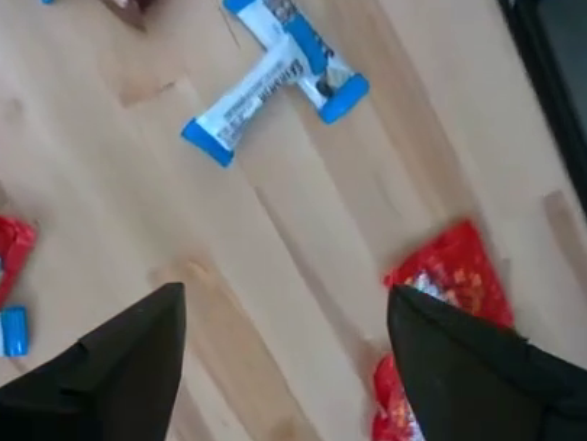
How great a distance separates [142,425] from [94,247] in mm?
231

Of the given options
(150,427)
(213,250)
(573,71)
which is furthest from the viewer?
(573,71)

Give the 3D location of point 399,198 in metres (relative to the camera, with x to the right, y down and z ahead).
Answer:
(0.067, -0.014, 0.312)

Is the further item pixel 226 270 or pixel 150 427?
pixel 226 270

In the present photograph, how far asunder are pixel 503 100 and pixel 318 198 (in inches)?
5.26

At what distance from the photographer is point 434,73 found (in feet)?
0.987

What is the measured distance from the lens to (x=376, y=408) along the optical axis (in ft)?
1.108

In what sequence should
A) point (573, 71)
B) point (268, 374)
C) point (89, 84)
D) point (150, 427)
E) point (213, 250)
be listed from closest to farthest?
point (150, 427) < point (89, 84) < point (213, 250) < point (268, 374) < point (573, 71)

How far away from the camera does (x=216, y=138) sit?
0.266 metres

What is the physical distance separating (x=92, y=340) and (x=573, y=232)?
13.70 inches

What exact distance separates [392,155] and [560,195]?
12.2 cm

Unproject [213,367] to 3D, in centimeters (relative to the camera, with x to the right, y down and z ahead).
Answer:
(-5.4, 9.9, 31.0)

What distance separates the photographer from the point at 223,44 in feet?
0.899

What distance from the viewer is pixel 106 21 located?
0.259 meters

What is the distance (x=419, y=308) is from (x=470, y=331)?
0.012 m

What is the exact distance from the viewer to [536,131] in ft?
1.052

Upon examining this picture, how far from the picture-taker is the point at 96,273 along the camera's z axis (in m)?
0.284

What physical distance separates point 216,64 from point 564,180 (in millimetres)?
242

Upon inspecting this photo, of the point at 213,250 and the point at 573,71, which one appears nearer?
the point at 213,250

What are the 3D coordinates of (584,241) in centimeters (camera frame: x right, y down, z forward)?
(19.9, 1.5, 34.3)

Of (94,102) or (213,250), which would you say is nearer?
(94,102)

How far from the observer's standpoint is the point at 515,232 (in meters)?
0.332

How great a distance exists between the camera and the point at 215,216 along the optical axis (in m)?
0.292
